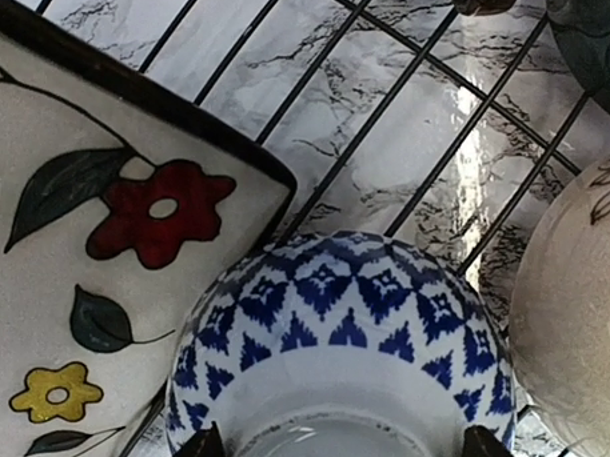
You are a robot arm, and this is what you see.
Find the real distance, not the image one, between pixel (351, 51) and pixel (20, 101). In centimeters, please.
12.1
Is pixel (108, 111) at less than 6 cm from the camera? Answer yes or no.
No
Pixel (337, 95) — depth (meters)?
0.163
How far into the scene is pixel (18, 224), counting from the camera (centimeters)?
9.5
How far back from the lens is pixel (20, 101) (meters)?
0.074
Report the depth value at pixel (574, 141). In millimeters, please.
146
